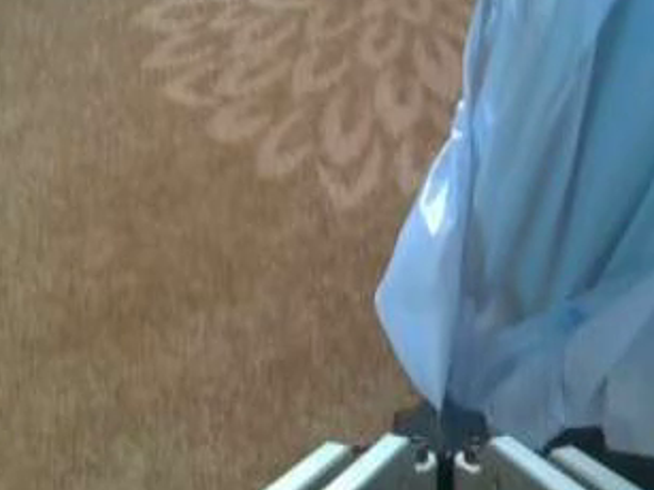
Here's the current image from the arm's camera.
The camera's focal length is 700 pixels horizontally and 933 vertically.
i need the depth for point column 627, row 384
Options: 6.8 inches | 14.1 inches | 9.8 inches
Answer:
6.8 inches
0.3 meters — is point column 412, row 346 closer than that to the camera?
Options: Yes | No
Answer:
Yes
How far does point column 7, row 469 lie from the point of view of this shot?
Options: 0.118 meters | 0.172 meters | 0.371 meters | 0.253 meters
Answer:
0.371 meters
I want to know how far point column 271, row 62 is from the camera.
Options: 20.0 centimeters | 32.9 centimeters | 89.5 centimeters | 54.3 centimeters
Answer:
54.3 centimeters
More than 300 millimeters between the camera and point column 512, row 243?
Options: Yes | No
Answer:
No
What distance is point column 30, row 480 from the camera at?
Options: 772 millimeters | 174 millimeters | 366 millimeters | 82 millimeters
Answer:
366 millimeters
